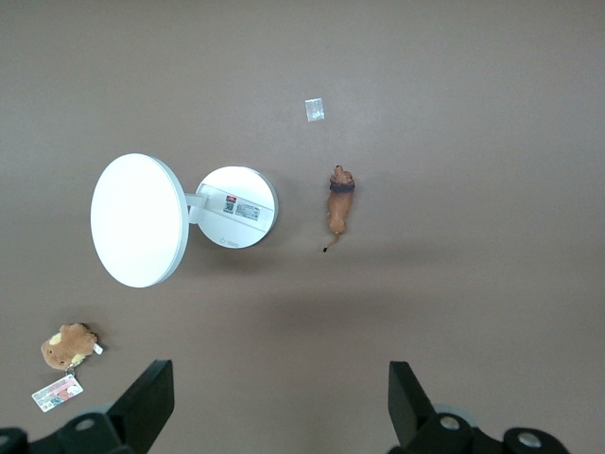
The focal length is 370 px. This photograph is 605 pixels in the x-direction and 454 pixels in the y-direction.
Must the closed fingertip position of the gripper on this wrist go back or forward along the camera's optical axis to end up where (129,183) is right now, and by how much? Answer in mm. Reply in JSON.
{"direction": "forward", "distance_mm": 154}

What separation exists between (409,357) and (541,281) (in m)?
0.226

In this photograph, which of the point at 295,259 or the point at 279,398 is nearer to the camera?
the point at 295,259

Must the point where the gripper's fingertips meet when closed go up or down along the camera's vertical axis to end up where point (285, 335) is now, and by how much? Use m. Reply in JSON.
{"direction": "down", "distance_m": 0.103}

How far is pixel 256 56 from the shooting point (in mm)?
519

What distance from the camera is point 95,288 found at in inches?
23.30

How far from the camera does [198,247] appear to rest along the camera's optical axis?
56.9cm

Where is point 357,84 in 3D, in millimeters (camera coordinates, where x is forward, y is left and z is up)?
(516, -74, 207)

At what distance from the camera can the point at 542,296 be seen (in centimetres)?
54.3

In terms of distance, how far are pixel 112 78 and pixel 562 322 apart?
76.4 cm

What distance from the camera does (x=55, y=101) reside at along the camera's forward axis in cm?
54.9

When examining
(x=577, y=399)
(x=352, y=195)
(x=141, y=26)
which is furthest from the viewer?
(x=577, y=399)

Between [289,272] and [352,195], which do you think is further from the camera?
[289,272]

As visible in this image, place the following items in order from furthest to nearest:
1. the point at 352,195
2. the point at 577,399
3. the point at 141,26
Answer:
1. the point at 577,399
2. the point at 141,26
3. the point at 352,195

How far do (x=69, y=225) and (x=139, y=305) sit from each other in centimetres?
16.8

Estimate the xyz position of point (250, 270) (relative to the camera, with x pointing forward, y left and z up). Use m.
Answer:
(0.569, 0.086, -0.062)

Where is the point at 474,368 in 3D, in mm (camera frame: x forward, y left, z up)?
(567, -263, -214)

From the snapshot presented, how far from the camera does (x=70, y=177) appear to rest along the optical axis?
0.566m

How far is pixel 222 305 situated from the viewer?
581mm

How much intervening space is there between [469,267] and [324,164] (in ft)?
0.867

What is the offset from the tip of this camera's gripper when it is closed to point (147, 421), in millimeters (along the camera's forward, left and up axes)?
(-37, 45, -4)

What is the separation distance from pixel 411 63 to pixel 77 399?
29.97 inches

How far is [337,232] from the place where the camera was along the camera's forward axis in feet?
1.683

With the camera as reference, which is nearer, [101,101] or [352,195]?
[352,195]

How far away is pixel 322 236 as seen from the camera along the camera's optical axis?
55.3 cm

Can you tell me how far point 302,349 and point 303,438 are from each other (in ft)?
0.522

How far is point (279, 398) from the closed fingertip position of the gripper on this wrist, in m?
0.485
